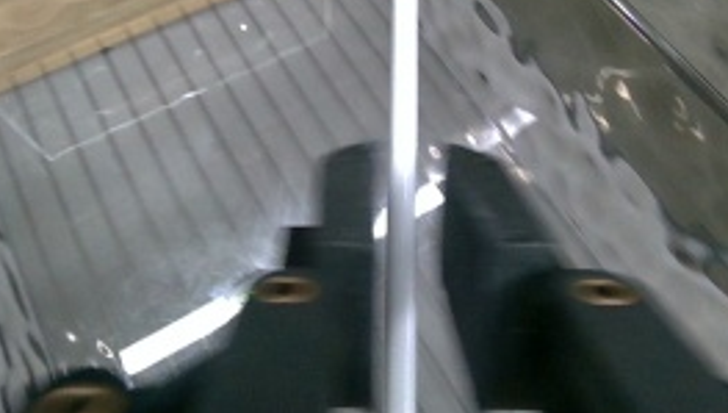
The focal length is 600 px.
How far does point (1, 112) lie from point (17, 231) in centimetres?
4.4

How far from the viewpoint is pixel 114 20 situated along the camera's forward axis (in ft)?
0.680

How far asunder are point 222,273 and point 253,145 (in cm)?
4.3

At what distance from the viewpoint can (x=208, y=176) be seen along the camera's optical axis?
7.50 inches

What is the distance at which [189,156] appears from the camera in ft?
0.632

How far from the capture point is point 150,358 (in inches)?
6.71

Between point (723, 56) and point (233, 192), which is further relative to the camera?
point (233, 192)

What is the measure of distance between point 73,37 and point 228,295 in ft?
0.354

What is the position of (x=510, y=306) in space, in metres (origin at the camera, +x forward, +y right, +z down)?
(0.076, 0.018, 0.012)

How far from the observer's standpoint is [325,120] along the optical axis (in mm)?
199

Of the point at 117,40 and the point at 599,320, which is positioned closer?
the point at 599,320

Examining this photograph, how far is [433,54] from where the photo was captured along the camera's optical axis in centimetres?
20.9

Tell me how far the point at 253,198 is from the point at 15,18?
0.333 feet

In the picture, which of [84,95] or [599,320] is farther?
[84,95]

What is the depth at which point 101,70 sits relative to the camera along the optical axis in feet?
0.665

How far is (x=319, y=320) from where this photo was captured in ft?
0.223

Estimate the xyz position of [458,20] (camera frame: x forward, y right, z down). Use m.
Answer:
(0.196, 0.031, -0.062)

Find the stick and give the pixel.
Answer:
(405, 34)
